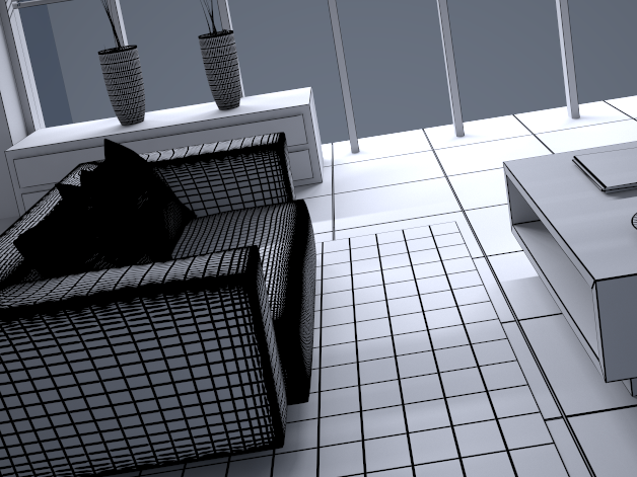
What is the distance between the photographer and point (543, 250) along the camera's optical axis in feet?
10.2

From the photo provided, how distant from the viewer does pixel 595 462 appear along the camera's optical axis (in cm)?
220

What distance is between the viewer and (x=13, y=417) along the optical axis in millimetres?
2348

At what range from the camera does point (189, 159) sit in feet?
11.7

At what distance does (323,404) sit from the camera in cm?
268

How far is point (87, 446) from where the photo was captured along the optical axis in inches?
93.4

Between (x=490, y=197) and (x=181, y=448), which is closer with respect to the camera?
(x=181, y=448)

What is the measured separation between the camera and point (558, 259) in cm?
300

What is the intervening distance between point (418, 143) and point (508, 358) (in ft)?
9.45

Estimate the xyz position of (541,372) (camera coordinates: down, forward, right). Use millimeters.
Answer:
(384, 2633, 646)

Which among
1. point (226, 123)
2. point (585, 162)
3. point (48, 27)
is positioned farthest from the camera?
point (48, 27)

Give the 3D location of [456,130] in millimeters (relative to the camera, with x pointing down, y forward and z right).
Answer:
(-666, 5448, 854)

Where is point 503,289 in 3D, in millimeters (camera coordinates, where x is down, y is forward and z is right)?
(179, 3219, 662)

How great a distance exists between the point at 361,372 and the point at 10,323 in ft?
3.48

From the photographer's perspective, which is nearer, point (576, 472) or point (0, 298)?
point (576, 472)

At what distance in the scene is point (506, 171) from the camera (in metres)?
3.30

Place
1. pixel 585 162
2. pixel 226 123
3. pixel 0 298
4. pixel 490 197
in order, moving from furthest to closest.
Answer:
pixel 226 123
pixel 490 197
pixel 585 162
pixel 0 298

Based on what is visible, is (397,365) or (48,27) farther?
(48,27)

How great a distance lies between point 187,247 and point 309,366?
862mm

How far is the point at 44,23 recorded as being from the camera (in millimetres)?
17020

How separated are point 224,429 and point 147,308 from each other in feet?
1.23

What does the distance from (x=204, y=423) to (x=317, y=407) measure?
430mm

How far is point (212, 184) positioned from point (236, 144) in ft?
0.65
